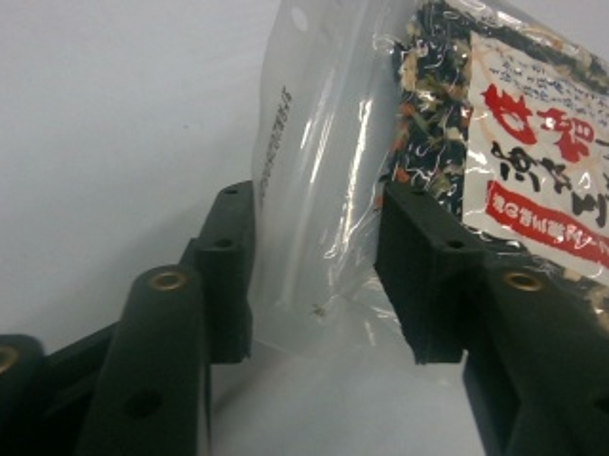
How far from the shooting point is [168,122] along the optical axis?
12.3 cm

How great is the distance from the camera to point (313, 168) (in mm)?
114

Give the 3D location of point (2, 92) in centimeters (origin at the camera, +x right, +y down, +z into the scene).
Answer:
(-8.2, -3.7, 11.0)

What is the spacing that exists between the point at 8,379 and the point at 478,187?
124mm

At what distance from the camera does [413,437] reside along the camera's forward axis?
0.346ft

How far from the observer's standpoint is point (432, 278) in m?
0.08

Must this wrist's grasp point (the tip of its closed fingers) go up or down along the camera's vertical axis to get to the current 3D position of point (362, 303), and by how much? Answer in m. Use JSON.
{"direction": "down", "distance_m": 0.023}

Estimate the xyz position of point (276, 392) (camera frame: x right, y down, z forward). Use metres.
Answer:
(-0.007, 0.040, 0.099)

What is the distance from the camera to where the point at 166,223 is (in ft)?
0.36

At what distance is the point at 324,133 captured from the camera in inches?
4.76

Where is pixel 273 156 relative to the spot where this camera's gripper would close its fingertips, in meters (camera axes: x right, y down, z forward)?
(-0.011, -0.016, 0.009)

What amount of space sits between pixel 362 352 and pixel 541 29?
0.573 ft

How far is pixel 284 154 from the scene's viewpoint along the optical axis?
0.381ft

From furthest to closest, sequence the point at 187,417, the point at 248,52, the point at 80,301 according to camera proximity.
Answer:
the point at 248,52
the point at 80,301
the point at 187,417

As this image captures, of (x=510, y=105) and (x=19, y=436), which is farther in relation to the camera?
(x=510, y=105)

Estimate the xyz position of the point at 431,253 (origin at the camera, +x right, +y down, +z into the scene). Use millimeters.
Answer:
(24, 5, 78)

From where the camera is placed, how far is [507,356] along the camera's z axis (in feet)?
0.20

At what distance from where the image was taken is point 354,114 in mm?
127

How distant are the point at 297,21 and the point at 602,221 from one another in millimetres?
132

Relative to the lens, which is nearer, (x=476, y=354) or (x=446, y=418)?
(x=476, y=354)

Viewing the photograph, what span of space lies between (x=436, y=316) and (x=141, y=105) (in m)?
0.10

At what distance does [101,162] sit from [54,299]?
0.127 ft

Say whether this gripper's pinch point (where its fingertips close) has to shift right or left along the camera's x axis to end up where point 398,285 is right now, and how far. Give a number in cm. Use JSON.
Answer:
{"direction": "right", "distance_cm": 1.9}

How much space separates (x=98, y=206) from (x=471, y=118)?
121 mm

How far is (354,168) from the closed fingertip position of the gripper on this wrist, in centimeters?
1.9

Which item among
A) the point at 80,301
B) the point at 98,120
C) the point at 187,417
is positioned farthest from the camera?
the point at 98,120

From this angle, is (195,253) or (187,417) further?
(195,253)
